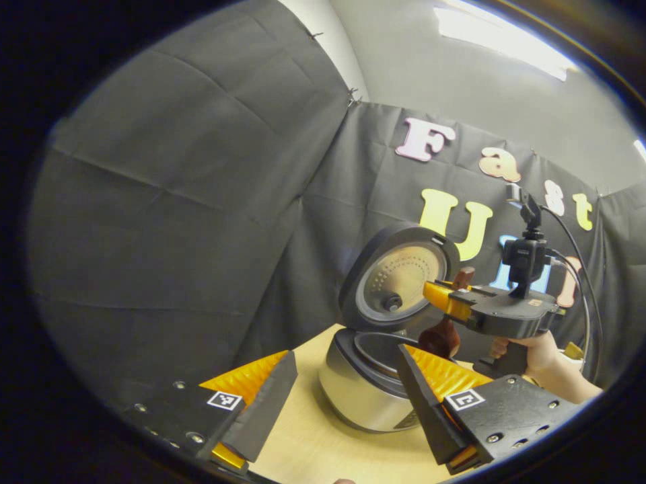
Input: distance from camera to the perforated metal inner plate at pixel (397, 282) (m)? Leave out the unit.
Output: 0.386
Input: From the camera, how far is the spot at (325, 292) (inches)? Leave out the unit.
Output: 33.4
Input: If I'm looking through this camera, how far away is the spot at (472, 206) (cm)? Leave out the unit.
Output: 80.2
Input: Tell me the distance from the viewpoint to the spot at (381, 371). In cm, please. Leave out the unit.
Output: 22.9
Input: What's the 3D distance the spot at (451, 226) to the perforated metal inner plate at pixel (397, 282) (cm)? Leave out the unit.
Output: 62.1
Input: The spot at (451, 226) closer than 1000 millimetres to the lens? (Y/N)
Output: Y
